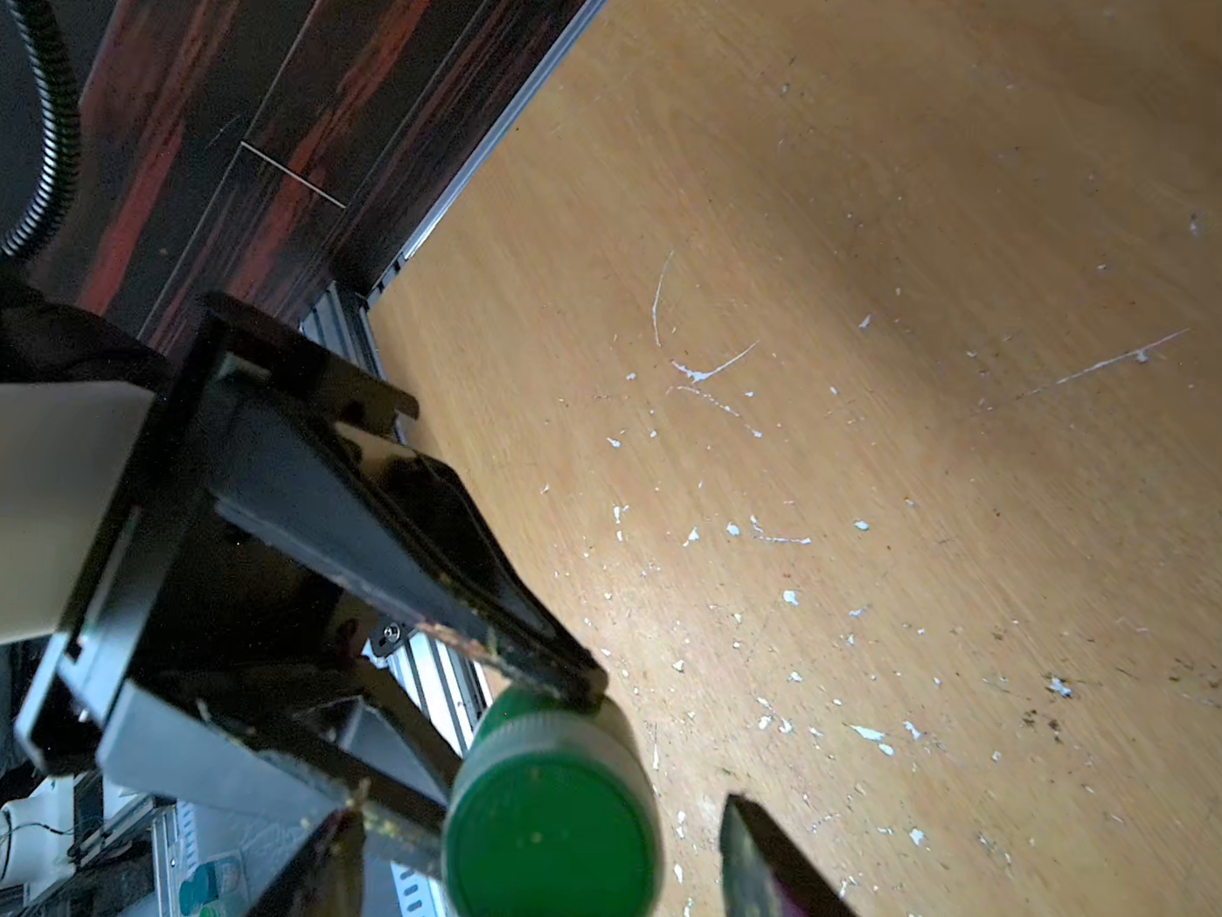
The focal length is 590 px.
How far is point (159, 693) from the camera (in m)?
0.111
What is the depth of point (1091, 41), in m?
0.283
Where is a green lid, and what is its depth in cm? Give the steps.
Position in the image: (548, 845)
Edges: (449, 813), (660, 858)
Size in pixels = sqrt((660 - 449)^2 + (858 - 813)^2) = 216 px
Real size ≈ 3.0 cm
Distance from the camera = focal length * real size / size in pixels = 590 * 3.0 / 216 = 8.2 cm
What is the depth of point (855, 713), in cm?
30.3
